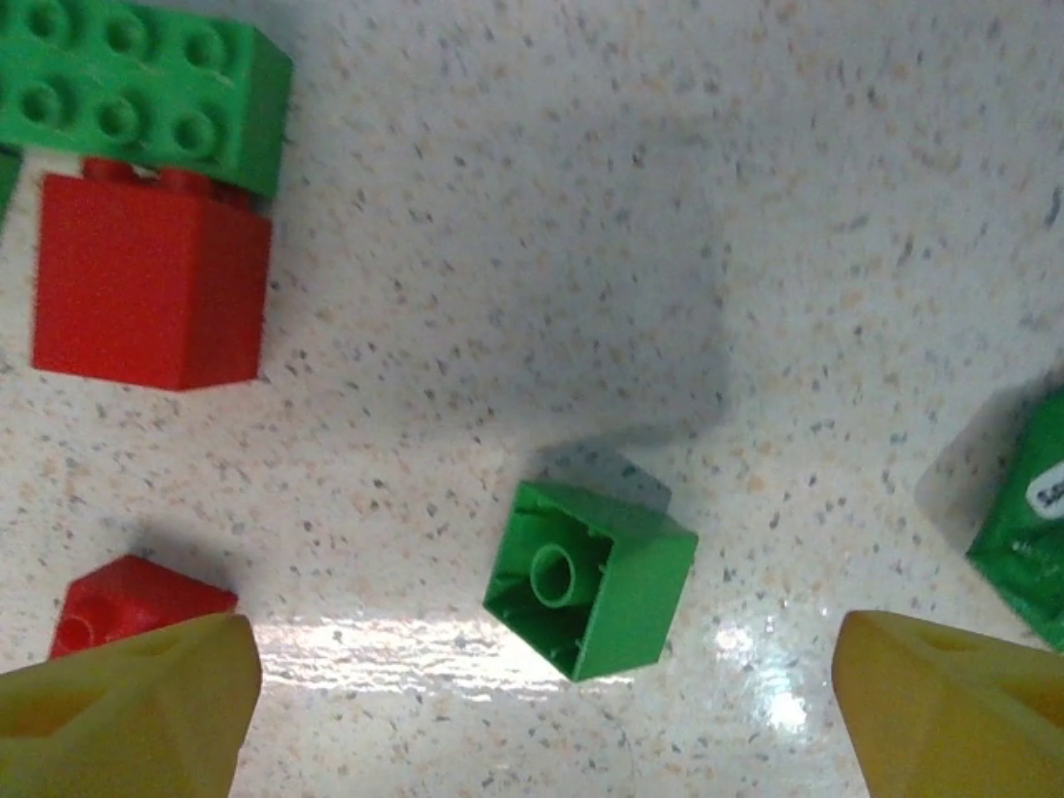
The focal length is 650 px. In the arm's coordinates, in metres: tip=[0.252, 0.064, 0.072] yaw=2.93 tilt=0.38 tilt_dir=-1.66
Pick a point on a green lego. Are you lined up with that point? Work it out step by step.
Green lego: at (591, 576)
Spot straight below the gripper: (554, 547)
Gap right in the picture ~ 0.008 m
Gap up in the picture ~ -0.004 m
Picture right, in the arm's axes = (cos(yaw), sin(yaw)) = (cos(2.93), sin(2.93)) = (-0.978, 0.210)
Picture up, in the arm's axes = (-sin(yaw), cos(yaw)) = (-0.210, -0.978)
Move = gap right * picture right + gap up * picture up = 0.008 * (-0.978, 0.210) + (-0.004) * (-0.210, -0.978) = (-0.007, 0.006) m
New position = tip + move = (0.252, 0.064) + (-0.007, 0.006) = (0.245, 0.070) m
Length of the move = sqrt((-0.007)**2 + 0.006**2) = 0.009 m
Lined up (within 0.02 m)? 0.009 < 0.02, so yes
